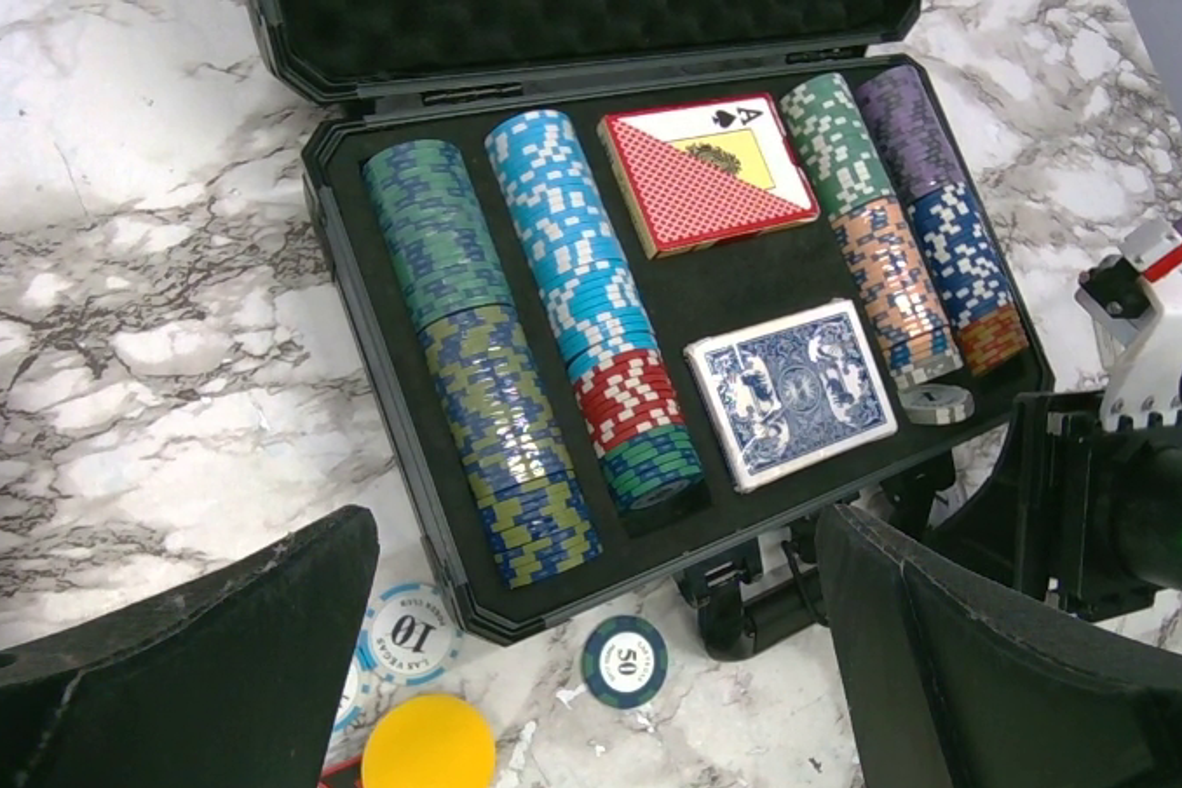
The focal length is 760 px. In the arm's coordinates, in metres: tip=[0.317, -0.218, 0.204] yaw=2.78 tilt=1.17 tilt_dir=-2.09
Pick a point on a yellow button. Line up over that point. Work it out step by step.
Yellow button: at (431, 745)
Where the gripper would land: (473, 575)
Offset right in the image ≈ -0.006 m
Offset up in the image ≈ -0.061 m
Image right, in the arm's axes = (cos(yaw), sin(yaw)) = (cos(2.78), sin(2.78)) = (-0.935, 0.354)
Image up, in the arm's axes = (-sin(yaw), cos(yaw)) = (-0.354, -0.935)
Move = offset right * image right + offset up * image up = -0.006 * (-0.935, 0.354) + (-0.061) * (-0.354, -0.935) = (0.027, 0.055) m
Target = tip + move = (0.317, -0.218) + (0.027, 0.055) = (0.344, -0.163) m
Length of the move = sqrt(0.027^2 + 0.055^2) = 0.061 m
Lined up already (within 0.02 m)? 0.061 >= 0.02, so no
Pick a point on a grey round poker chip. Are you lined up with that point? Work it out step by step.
Grey round poker chip: at (935, 401)
Where the gripper would land: (473, 575)
Offset right in the image ≈ 0.218 m
Offset up in the image ≈ 0.089 m
Image right, in the arm's axes = (cos(yaw), sin(yaw)) = (cos(2.78), sin(2.78)) = (-0.935, 0.354)
Image up, in the arm's axes = (-sin(yaw), cos(yaw)) = (-0.354, -0.935)
Move = offset right * image right + offset up * image up = 0.218 * (-0.935, 0.354) + 0.089 * (-0.354, -0.935) = (-0.235, -0.006) m
Target = tip + move = (0.317, -0.218) + (-0.235, -0.006) = (0.082, -0.224) m
Length of the move = sqrt((-0.235)^2 + (-0.006)^2) = 0.235 m
Lined up (within 0.02 m)? 0.235 >= 0.02, so no
